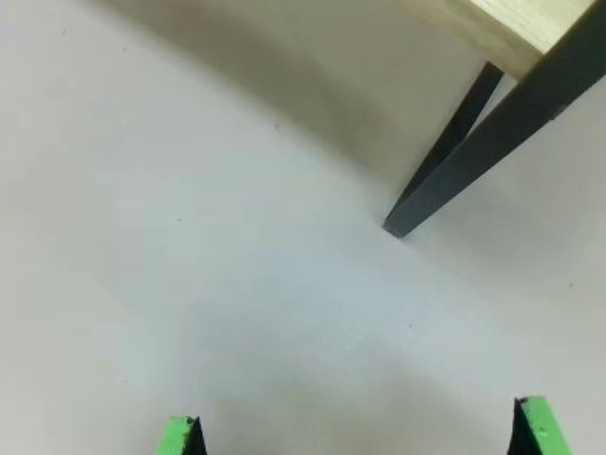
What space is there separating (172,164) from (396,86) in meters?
0.113

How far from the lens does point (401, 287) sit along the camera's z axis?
24.9 cm

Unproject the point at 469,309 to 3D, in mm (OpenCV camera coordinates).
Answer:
(76, 37, 249)

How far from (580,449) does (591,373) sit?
38mm

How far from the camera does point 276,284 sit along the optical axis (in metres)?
0.246

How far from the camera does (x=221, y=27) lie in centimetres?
26.8

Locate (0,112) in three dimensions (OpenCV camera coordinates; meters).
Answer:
(-0.150, -0.059, 0.253)

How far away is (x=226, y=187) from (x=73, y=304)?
8.7 centimetres

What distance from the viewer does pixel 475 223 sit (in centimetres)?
25.7

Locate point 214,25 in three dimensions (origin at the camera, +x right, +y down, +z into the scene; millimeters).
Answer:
(-43, -101, 268)

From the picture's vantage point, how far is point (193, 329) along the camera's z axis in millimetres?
240

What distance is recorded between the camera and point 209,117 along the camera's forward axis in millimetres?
258

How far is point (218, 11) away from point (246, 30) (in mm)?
18

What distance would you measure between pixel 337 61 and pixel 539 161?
0.111 m

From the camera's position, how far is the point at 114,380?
0.764ft

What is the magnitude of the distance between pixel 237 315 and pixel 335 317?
0.140 feet

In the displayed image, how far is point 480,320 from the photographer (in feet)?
0.814

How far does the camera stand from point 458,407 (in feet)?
0.788
